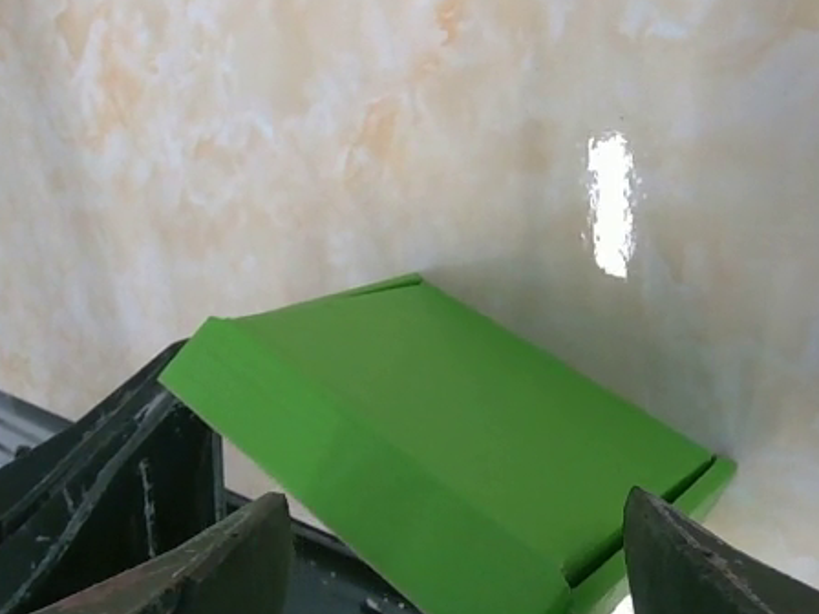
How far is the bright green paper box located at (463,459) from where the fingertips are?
My estimate: 24mm.
